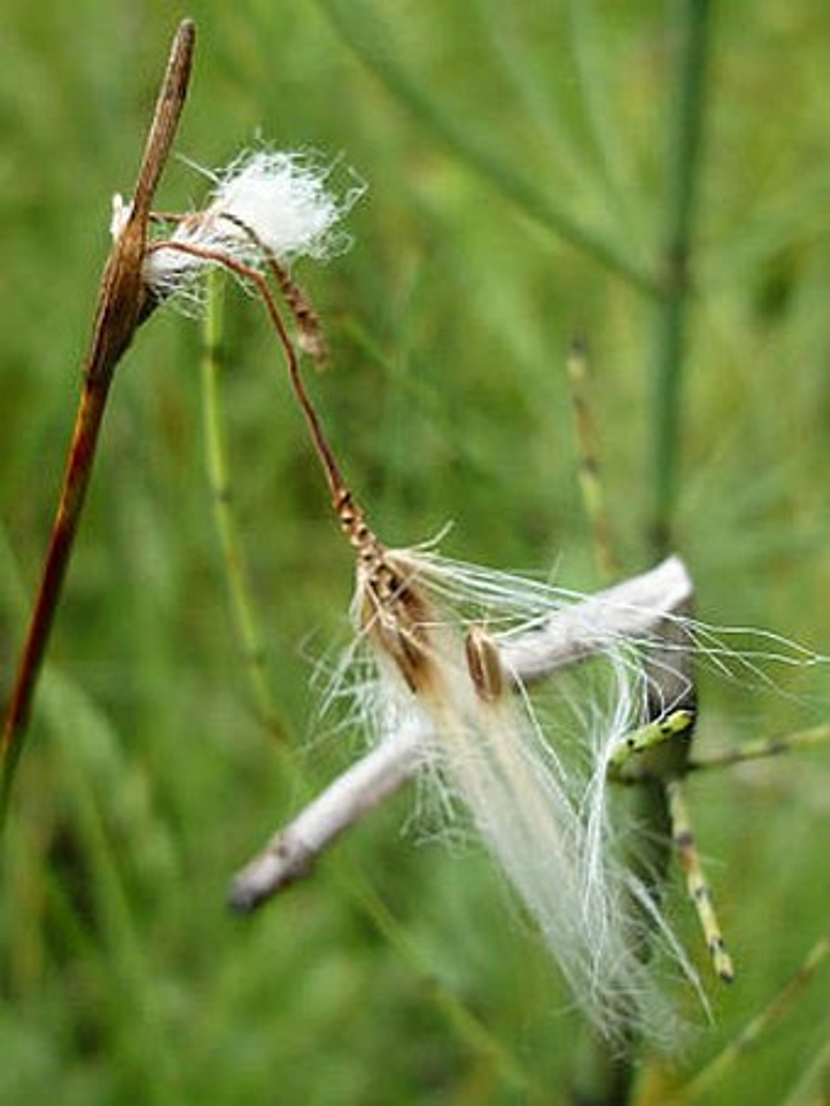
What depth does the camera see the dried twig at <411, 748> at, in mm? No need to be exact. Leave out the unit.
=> 216
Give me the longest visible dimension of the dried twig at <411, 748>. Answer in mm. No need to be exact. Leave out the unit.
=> 37
